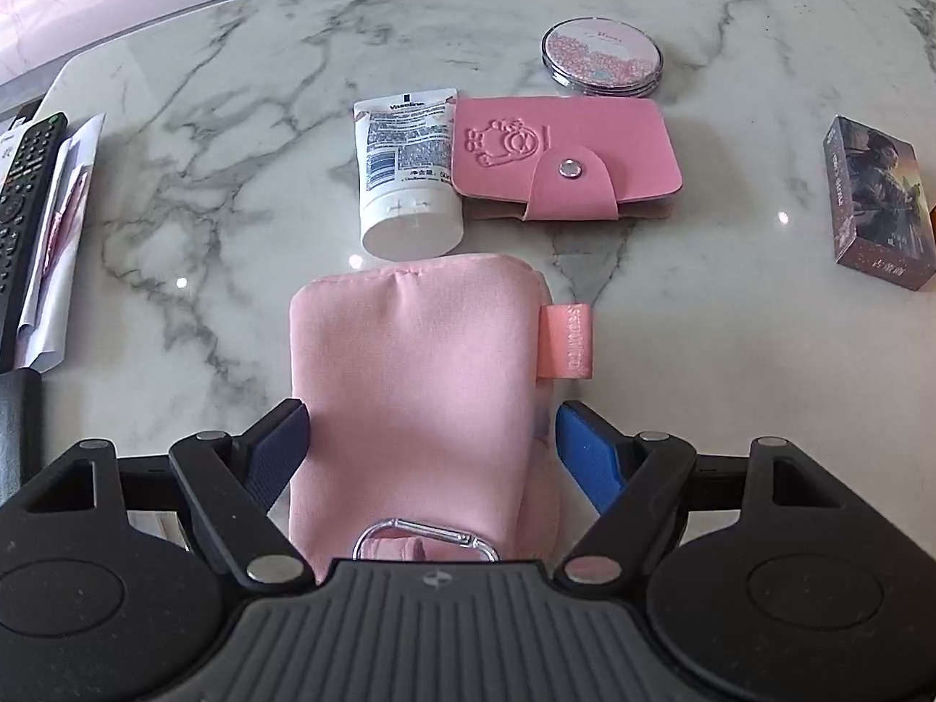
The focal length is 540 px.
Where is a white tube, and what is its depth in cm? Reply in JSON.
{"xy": [408, 169], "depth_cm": 22.1}
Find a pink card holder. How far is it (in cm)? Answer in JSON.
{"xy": [568, 159], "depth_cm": 21.9}
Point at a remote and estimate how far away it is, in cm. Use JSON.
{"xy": [14, 242], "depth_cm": 24.7}
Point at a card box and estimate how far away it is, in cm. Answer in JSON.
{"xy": [879, 202], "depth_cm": 19.0}
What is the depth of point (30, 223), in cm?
25.6
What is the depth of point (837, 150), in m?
0.217
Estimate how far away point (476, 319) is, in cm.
14.8
